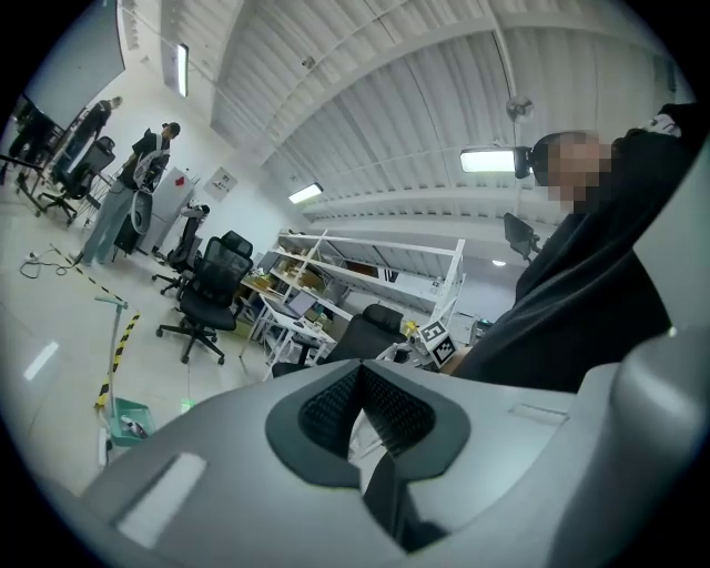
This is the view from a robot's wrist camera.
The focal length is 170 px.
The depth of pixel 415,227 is 2.49 m.
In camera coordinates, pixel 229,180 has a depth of 2.71 m.
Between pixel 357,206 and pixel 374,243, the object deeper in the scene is pixel 357,206.
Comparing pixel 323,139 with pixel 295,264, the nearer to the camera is pixel 323,139.
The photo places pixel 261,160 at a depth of 2.94 m.
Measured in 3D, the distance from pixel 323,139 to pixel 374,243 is 1.83 m.
